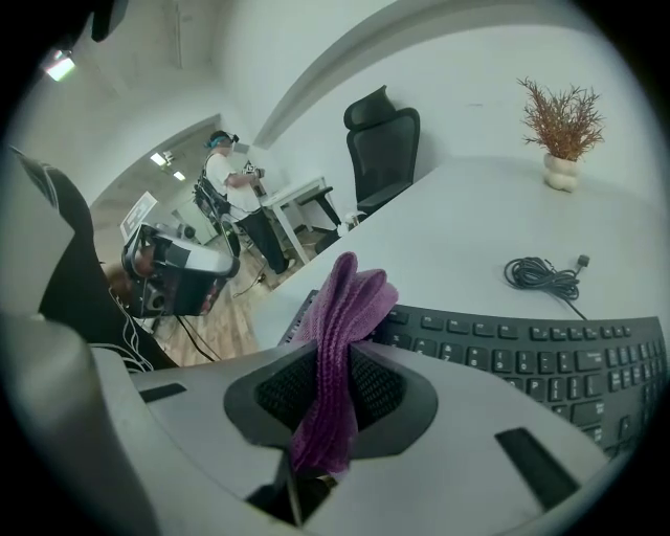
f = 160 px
Is the purple cloth located at (345, 299) or point (429, 298) the nearer one? purple cloth located at (345, 299)
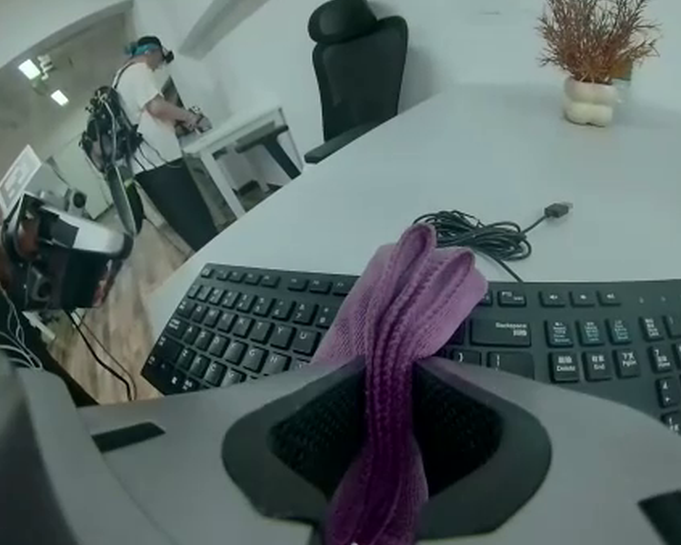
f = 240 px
Is the purple cloth located at (401, 318) or point (578, 92) the nearer one? purple cloth located at (401, 318)
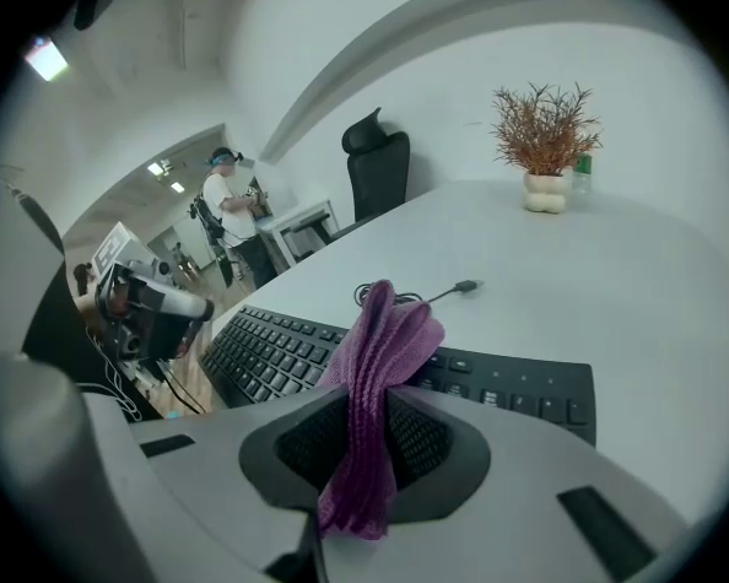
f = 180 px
Is the cloth located at (372, 390) or the keys located at (273, 349) the nearer one? cloth
